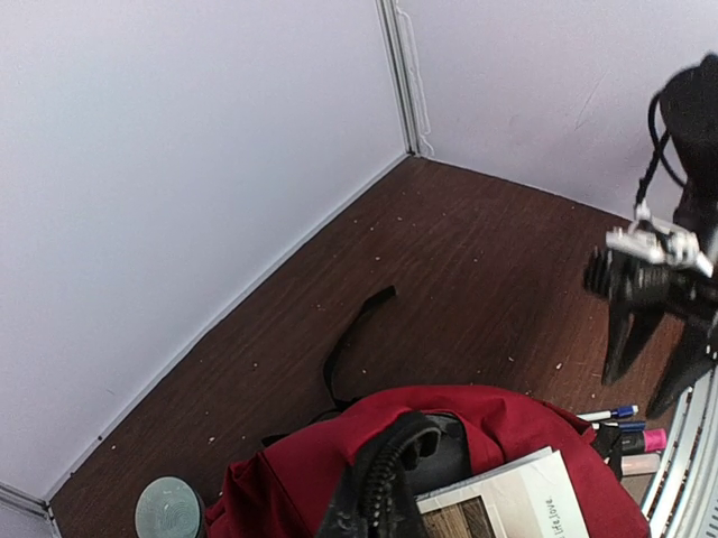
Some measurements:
[INFO] front-most of the black strap seen at (x=348, y=336), the red fabric seen at (x=482, y=413): The red fabric.
[INFO] estimated depth of point (x=614, y=77): 501 mm.
[INFO] point (x=465, y=175) camera distance: 799 mm.
[INFO] range to point (x=643, y=450): 344 mm.
[INFO] point (x=502, y=475) depth value: 246 mm.
[INFO] range to point (x=436, y=499): 255 mm.
[INFO] camera range to point (x=588, y=355): 460 mm.
[INFO] point (x=383, y=346) camera distance: 551 mm.
